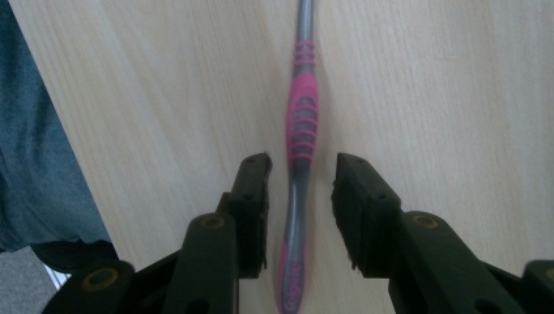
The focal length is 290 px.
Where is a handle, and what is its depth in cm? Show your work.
Pixel: (303, 123)
Endpoints: (288, 156), (313, 157)
Apparent span = sqrt((313 - 288)**2 + (157 - 156)**2) = 25 px
True span ~ 1.1 cm
Distance = focal length * true span / apparent span = 290 * 1.1 / 25 = 12.8 cm
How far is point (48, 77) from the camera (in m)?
0.132
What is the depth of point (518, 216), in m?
0.126
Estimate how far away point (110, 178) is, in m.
0.142
